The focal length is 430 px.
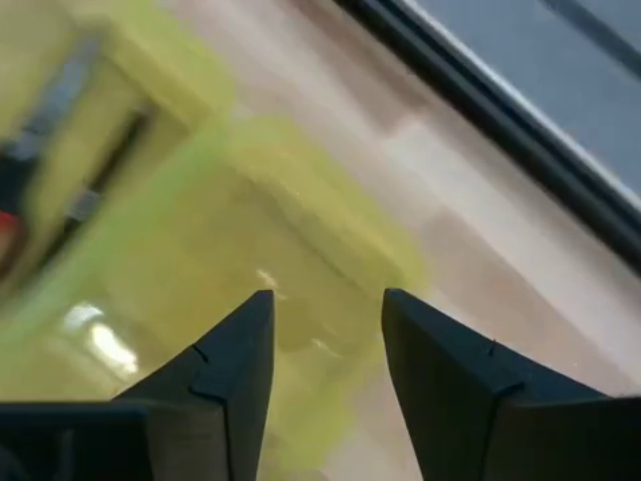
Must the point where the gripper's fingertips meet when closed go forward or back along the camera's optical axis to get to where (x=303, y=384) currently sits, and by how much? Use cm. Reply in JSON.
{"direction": "forward", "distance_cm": 13.2}

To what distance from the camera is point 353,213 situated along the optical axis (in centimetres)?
26.6

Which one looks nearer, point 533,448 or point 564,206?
point 533,448

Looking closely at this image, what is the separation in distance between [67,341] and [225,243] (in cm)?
10.1

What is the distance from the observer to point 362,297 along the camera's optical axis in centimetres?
25.6

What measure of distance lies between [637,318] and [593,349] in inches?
1.39

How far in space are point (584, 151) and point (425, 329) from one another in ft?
0.828

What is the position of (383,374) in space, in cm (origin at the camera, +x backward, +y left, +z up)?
(-24.8, -3.6, -7.6)

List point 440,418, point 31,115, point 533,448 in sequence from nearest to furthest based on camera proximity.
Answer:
point 533,448
point 440,418
point 31,115

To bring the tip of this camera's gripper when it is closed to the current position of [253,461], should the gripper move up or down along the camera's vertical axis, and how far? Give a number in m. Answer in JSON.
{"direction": "down", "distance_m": 0.022}

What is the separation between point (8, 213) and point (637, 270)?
37.2 centimetres

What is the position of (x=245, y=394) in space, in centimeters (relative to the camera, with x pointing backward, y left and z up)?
(-6.6, 1.2, -2.4)

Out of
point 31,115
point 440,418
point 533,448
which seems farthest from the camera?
point 31,115

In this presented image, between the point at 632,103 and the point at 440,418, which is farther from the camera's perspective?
the point at 632,103

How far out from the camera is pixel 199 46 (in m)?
0.278

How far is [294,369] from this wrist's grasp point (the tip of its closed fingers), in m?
0.144

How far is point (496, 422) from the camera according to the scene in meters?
0.061

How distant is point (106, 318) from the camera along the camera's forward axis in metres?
0.235

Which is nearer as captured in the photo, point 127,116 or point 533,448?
point 533,448

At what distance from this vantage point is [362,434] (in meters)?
0.239

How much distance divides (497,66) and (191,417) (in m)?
0.312

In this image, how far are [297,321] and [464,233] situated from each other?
0.382ft

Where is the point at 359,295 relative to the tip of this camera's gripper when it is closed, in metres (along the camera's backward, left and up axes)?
(-0.146, -0.018, -0.014)

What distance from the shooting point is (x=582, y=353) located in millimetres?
266

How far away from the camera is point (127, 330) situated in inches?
9.26

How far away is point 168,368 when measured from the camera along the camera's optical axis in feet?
0.213

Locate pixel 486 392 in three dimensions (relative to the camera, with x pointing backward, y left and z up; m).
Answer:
(-0.064, -0.024, -0.022)
